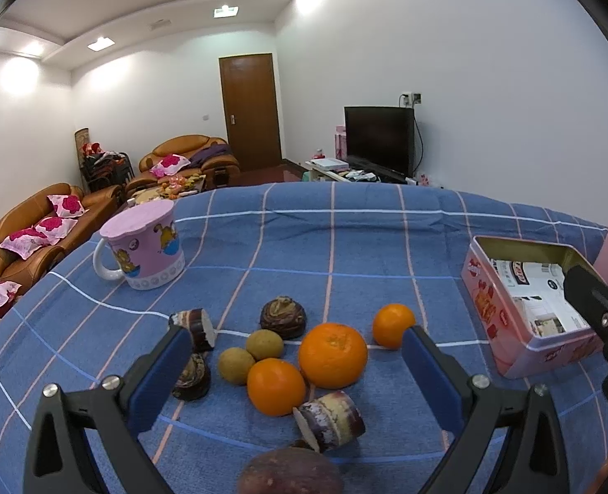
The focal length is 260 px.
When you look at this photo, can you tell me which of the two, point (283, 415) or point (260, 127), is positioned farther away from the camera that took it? Point (260, 127).
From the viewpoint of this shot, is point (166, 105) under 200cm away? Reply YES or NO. NO.
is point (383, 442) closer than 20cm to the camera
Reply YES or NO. YES.
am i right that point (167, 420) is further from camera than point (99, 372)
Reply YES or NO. NO.
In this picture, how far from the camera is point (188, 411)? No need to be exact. About 13cm.
